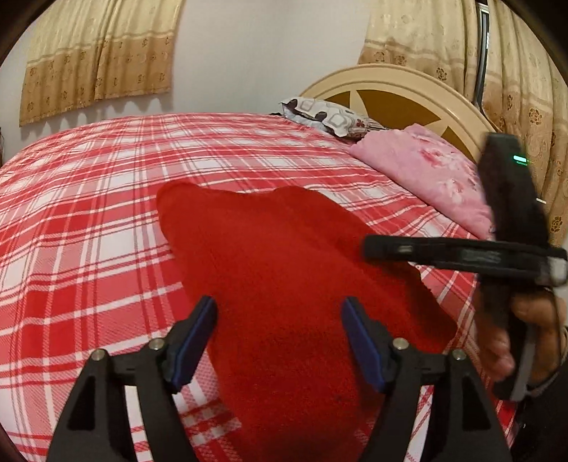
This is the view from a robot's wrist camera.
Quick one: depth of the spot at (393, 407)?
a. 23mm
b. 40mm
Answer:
b
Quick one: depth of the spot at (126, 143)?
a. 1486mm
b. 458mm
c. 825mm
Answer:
b
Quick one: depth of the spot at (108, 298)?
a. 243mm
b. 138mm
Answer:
b
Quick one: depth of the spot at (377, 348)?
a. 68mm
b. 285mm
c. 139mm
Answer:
a
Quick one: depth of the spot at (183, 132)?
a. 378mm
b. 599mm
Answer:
b
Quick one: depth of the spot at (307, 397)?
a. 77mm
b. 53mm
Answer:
a
